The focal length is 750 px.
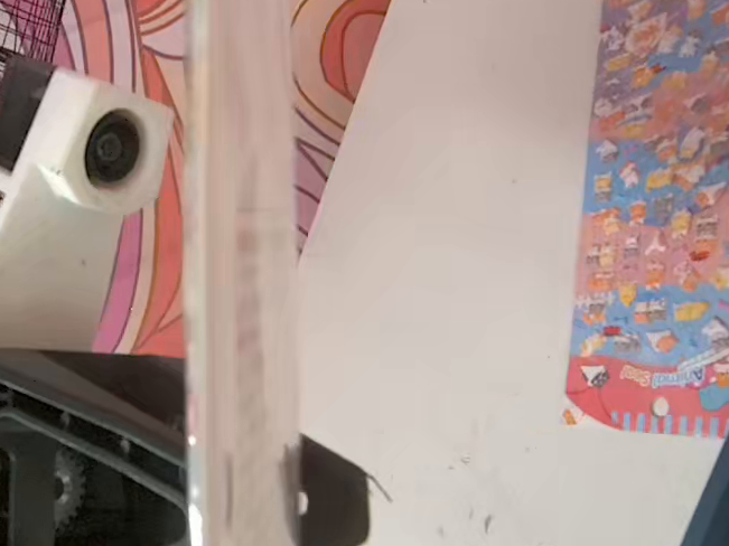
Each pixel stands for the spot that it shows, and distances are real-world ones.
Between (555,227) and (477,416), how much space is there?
104 mm

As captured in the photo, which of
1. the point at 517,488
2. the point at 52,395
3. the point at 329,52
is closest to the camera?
the point at 52,395

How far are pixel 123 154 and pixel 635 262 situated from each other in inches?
10.31

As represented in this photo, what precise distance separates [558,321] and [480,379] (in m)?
0.057

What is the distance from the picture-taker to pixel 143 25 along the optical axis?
0.617 metres

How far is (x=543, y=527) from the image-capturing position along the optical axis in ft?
1.254

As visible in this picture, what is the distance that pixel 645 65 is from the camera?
408mm

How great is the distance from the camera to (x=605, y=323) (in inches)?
15.17

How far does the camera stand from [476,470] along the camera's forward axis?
42.7 cm

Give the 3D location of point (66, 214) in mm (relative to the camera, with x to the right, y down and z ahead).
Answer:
(-78, -14, 185)

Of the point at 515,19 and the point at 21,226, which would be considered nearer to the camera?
the point at 21,226

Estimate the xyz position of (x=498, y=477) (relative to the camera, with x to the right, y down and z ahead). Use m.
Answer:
(0.064, 0.097, 0.413)

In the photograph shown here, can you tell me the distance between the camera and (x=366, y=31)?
0.701m

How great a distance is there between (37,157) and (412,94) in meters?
0.430

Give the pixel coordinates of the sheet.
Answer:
(237, 152)

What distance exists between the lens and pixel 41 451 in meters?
0.165

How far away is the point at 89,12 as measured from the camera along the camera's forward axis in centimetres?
59.5

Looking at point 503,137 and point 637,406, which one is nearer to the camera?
point 637,406
